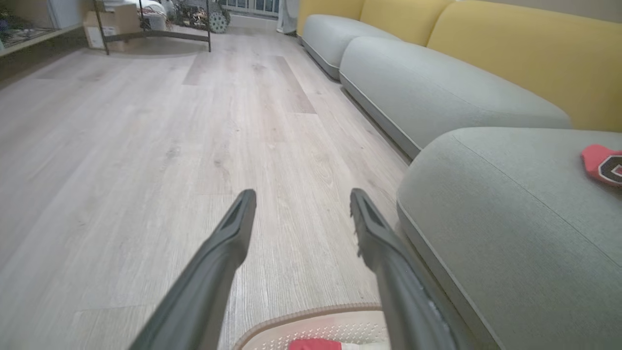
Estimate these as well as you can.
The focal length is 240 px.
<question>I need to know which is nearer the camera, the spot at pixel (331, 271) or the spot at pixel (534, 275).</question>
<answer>It's the spot at pixel (534, 275).</answer>
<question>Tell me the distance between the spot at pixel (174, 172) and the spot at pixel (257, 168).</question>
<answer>Looks like 10.6 inches.</answer>
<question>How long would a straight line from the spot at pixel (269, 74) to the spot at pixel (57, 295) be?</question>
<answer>62.9 inches or so.</answer>
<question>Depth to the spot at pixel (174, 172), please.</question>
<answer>30.6 inches from the camera.</answer>
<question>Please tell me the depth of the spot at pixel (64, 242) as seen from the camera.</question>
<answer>21.1 inches.</answer>
